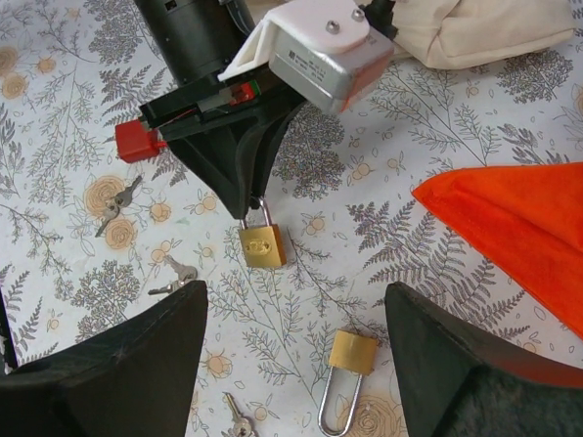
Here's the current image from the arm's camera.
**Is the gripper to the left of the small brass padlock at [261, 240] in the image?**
no

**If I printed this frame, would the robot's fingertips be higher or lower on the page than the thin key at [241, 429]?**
higher

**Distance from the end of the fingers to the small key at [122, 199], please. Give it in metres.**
0.275 metres

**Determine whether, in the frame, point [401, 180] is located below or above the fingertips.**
above

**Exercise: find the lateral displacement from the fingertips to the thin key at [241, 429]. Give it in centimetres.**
left 4.0 centimetres

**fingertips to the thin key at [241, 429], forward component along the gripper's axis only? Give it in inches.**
0.3 inches

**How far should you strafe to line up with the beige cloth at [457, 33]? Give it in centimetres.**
right 12.4 centimetres

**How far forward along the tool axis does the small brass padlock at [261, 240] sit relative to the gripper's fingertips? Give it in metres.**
0.119 metres

